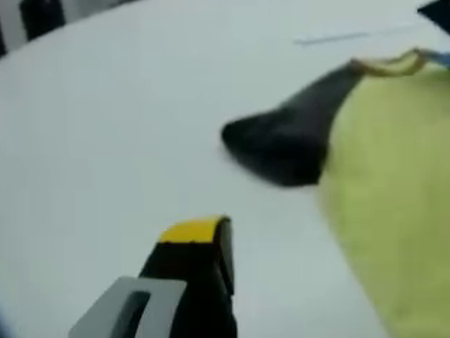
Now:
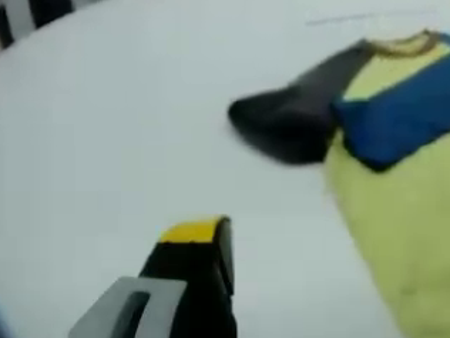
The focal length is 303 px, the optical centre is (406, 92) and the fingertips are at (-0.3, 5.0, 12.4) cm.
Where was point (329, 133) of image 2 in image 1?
[322, 155]
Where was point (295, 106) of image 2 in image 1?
[287, 127]
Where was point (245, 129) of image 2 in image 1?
[238, 151]
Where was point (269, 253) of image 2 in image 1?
[266, 273]
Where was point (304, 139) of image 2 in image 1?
[296, 158]
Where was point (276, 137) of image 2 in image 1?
[269, 158]
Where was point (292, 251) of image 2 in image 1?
[288, 272]
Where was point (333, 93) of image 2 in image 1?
[325, 114]
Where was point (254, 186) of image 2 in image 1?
[248, 208]
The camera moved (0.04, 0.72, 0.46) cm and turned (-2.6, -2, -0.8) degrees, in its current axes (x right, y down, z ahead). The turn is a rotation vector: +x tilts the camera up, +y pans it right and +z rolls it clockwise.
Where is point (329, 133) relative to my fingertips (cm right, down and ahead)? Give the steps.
In image 1: (322, 155)
Lens distortion: small
With the camera's turn undone = (322, 155) rotated by (2.6, 2, 0.8) degrees = (333, 139)
Disparity in y = 139 - 133 = 6 px, too small to triangulate
Depth ≈ 28.1 cm
Right of the camera ≈ -7.3 cm
Down from the camera ≈ 3.9 cm
From the fingertips = (right, down, depth) - fingertips = (-7.3, 3.9, 28.1) - (-0.3, 5.0, 12.4) = (-7.0, -1.1, 15.7) cm
Between the fingers? no
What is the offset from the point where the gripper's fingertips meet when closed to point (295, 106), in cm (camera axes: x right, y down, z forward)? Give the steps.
In image 1: (287, 127)
Lens distortion: small
With the camera's turn undone = (287, 127) rotated by (2.6, 2, 0.8) degrees = (299, 111)
Disparity in y = 111 - 106 = 5 px, too small to triangulate
Depth ≈ 28.6 cm
Right of the camera ≈ -10.9 cm
Down from the camera ≈ 1.4 cm
From the fingertips = (right, down, depth) - fingertips = (-10.9, 1.4, 28.6) - (-0.3, 5.0, 12.4) = (-10.6, -3.6, 16.2) cm
Between the fingers? no
